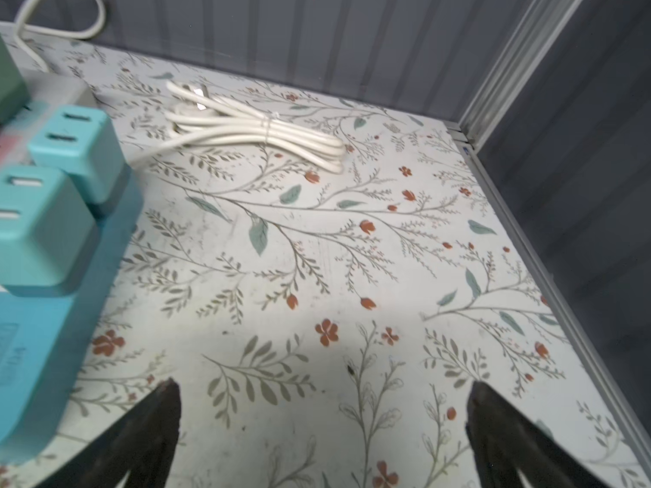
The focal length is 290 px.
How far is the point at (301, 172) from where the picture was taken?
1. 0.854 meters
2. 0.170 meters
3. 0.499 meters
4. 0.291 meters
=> 4. 0.291 meters
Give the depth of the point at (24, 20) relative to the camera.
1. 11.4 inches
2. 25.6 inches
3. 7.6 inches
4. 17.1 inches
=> 1. 11.4 inches
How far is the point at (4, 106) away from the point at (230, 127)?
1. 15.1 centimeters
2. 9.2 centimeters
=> 1. 15.1 centimeters
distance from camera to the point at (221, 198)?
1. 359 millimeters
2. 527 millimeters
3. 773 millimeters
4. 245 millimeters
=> 4. 245 millimeters
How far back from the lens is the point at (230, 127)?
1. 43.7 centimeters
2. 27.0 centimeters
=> 2. 27.0 centimeters
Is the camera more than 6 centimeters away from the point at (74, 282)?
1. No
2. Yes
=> 2. Yes
